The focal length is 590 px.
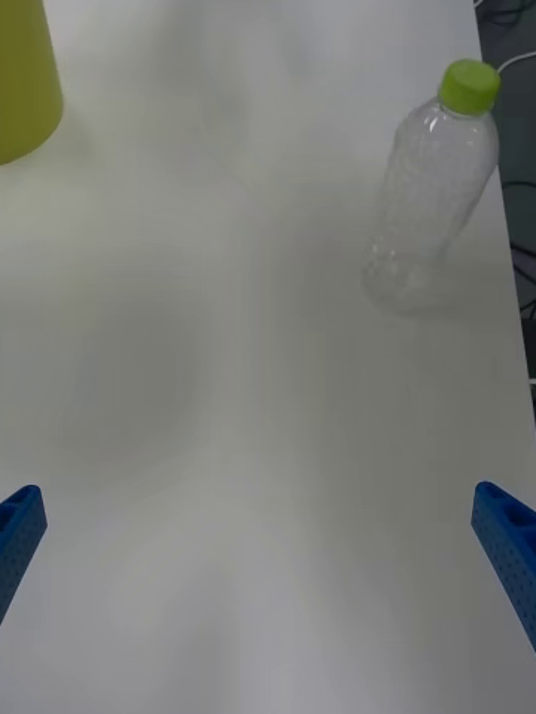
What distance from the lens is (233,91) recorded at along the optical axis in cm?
60.4

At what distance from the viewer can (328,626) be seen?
14.76 inches

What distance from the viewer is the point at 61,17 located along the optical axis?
0.653 meters

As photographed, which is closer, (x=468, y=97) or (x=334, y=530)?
(x=468, y=97)

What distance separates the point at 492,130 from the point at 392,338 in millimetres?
180

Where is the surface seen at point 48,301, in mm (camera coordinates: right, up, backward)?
(-181, 46, -479)

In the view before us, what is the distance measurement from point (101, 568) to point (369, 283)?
30.2 cm

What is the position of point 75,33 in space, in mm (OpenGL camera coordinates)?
(-217, 365, -640)

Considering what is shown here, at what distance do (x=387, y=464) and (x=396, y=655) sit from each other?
0.122 m

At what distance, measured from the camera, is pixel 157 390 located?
1.461ft

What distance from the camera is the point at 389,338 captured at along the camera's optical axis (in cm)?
47.3

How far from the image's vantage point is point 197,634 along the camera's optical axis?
1.215 feet

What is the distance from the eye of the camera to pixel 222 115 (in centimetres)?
58.7

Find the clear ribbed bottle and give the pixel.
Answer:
(425, 206)

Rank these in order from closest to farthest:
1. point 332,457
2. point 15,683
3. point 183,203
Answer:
1. point 15,683
2. point 332,457
3. point 183,203

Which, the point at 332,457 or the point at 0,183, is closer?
the point at 332,457

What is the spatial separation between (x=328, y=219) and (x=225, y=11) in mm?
330

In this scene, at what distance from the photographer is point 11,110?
1.668ft
